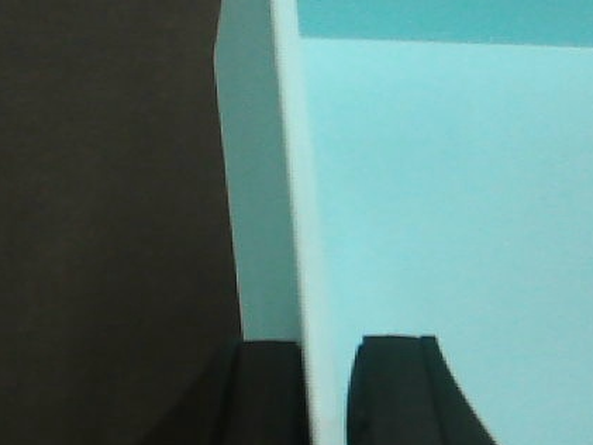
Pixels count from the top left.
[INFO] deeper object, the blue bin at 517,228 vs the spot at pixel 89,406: The spot at pixel 89,406.
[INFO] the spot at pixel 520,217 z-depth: 9 in.
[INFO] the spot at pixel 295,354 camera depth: 4 in.
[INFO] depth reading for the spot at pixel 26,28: 25 in.
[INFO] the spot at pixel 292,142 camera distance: 5 in.
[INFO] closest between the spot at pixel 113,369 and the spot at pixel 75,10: The spot at pixel 113,369.
